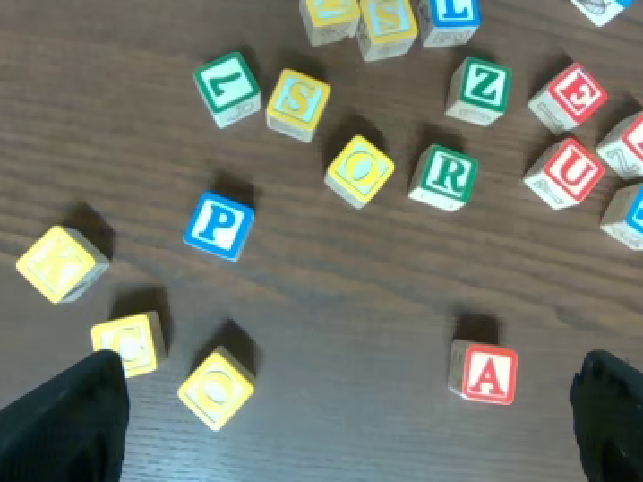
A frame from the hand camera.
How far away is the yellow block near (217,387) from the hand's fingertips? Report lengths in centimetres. From the end effector fingertips to the yellow block near (217,387) it is 23 centimetres.
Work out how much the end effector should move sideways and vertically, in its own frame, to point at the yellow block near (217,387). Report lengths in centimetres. The sideways and vertical offset from the gripper's axis to the yellow block near (217,387) is 7 centimetres to the left and 16 centimetres down.
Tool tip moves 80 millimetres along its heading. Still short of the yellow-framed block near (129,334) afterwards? Yes.
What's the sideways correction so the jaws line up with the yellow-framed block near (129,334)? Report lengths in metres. The TCP must translate sideways to align with the yellow-framed block near (129,334), by 0.11 metres to the left.
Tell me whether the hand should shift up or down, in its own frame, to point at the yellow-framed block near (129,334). In the gripper frame, pointing straight at the yellow-framed block near (129,334) requires the gripper to move down.
